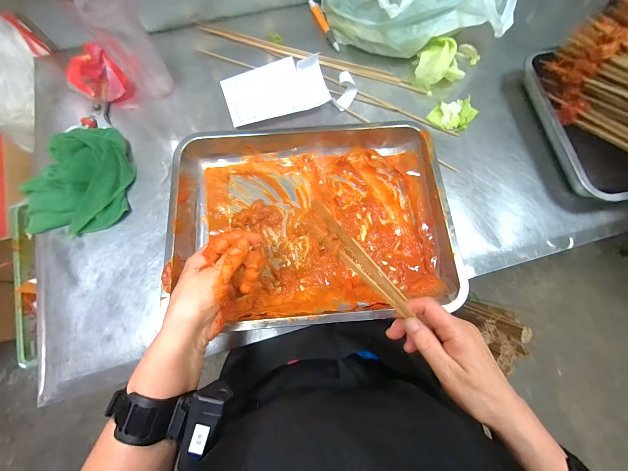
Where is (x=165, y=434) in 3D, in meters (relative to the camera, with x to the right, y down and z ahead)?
(-0.131, 0.176, 0.236)

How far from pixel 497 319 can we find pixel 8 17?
105.1 cm

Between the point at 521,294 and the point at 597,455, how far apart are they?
1.803ft

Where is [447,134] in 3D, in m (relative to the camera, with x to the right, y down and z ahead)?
(0.235, -0.178, 0.472)

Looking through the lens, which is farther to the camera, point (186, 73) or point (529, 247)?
point (186, 73)

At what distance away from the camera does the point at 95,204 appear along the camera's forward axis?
1.321ft

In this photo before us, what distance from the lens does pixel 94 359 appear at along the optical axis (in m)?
0.364

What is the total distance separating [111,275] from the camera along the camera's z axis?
15.45 inches

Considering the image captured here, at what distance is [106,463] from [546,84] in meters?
0.773

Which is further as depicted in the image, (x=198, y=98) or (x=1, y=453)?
(x=1, y=453)

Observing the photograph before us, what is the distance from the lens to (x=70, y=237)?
40.1 cm

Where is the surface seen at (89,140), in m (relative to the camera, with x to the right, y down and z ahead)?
(-0.327, -0.138, 0.388)

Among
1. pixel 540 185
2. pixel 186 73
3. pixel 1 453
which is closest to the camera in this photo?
pixel 540 185

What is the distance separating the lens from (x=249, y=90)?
47.6 cm

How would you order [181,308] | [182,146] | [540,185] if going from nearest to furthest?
[181,308]
[182,146]
[540,185]

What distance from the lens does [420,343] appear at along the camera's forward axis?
0.846 ft

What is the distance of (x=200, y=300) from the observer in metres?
0.253

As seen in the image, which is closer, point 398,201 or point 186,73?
point 398,201

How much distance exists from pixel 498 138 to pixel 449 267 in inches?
11.17

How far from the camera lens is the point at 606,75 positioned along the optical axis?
40.9 cm

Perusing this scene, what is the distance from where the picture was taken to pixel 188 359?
0.831ft

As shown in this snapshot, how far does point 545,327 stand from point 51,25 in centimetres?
160.9

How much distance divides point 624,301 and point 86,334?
1.639 m
